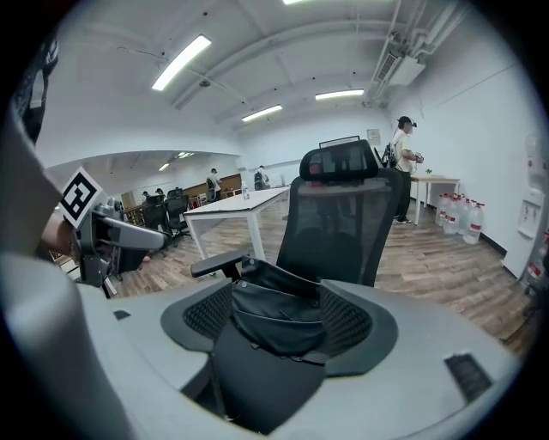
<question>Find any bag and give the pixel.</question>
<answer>x=279, y=319</answer>
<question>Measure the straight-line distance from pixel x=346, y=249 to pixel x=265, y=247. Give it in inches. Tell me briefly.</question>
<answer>Around 58.3 inches.</answer>
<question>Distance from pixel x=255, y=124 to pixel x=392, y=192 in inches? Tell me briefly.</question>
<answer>Best guess: 219.3 inches.</answer>
